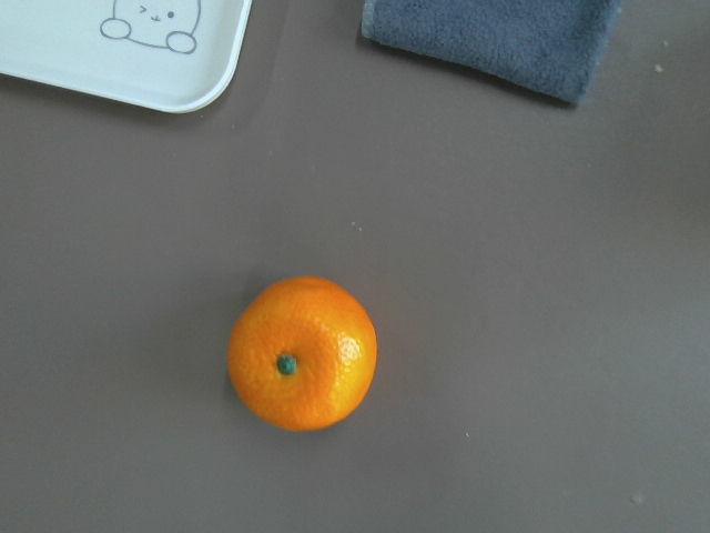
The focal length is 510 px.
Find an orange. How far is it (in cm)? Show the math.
Location: (302, 360)
Opposite edges: (250, 408), (358, 301)
Apparent size = √((358 - 250)² + (408 - 301)²) = 152 px
Actual size ≈ 7.2 cm
Distance from the camera = focal length · actual size / apparent size = 510 · 7.2 / 152 = 24.2 cm
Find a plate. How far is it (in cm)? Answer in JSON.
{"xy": [156, 54], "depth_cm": 29.4}
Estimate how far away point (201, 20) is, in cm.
29.1
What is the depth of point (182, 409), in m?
0.295
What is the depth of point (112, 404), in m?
0.300
